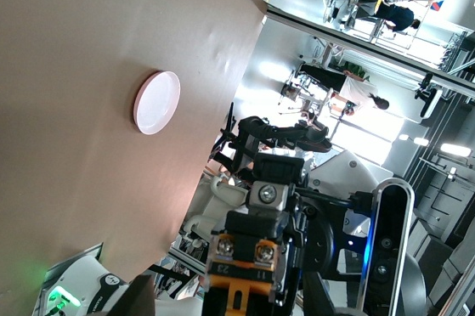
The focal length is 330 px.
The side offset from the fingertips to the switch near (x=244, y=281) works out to 0.3 inches right.
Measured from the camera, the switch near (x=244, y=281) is 5.6 inches away.
